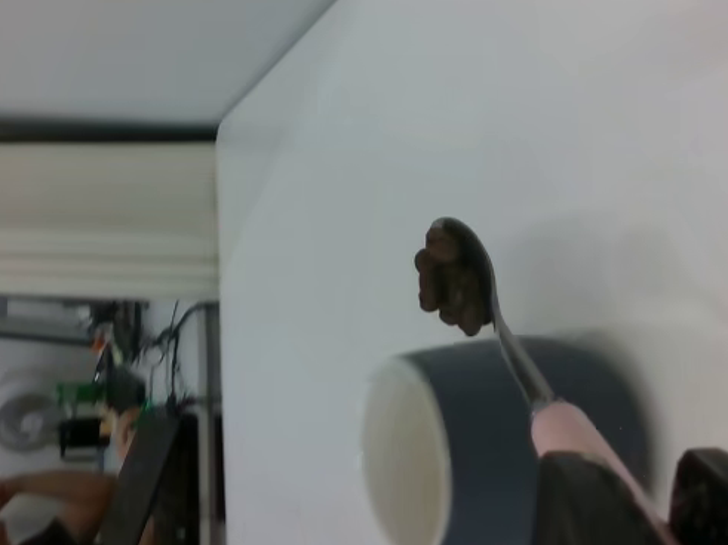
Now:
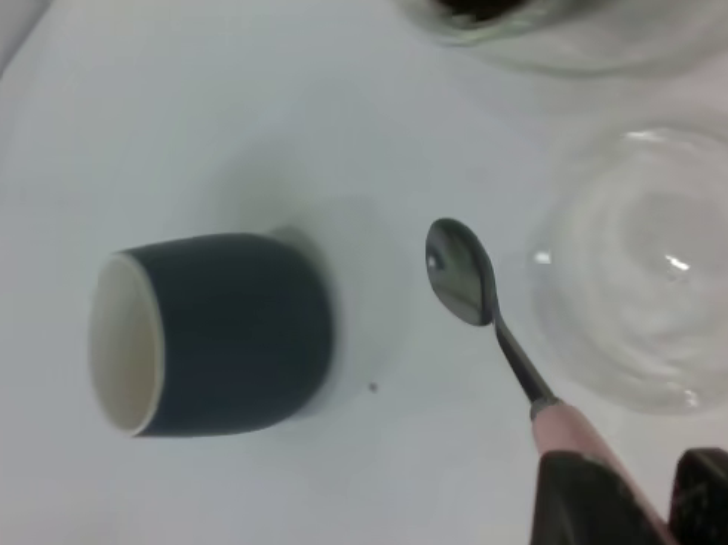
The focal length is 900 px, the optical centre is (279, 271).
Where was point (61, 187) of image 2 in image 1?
[349, 181]
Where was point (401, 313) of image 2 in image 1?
out of view
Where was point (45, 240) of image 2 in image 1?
[326, 228]
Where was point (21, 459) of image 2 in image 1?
[281, 429]
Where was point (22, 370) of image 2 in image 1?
[291, 346]
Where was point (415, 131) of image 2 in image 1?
out of view
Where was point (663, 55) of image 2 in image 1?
out of view
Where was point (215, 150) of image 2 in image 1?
[533, 211]
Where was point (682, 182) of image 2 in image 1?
out of view
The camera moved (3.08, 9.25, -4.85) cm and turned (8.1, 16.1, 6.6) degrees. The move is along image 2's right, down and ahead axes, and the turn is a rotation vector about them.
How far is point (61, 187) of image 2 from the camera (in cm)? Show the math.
Match in image 1: (349, 181)
Lens distortion: small
Corrected for the turn = (349, 181) rotated by (-8.1, -16.1, -6.6) degrees = (90, 316)
Parallax in y = 316 - 187 = 129 px
Pixels from centre = 316 - 271 = 45 px
Depth = (focal length * move down - pixels from centre * move ahead) / parallax = (900 * 9.25 - 45 * (-4.85)) / 129 = (8325 - (-218.25)) / 129 = 8543.25 / 129 = 66.2 cm
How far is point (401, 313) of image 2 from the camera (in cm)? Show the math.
Match in image 1: out of view, so can't triangulate
Depth by eye ≈ 37.3 cm
